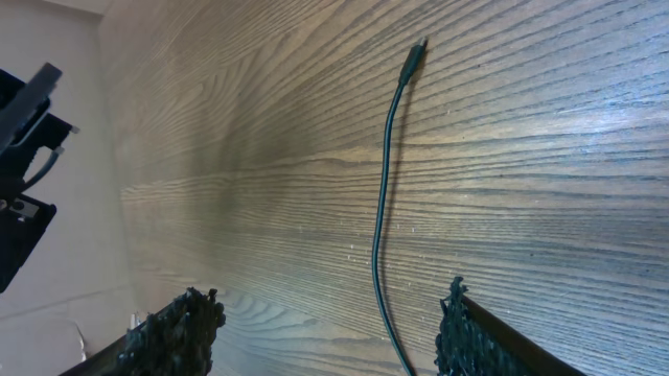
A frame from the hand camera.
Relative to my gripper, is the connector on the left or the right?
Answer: Right
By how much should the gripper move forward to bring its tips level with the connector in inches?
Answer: Roughly 6.6 in
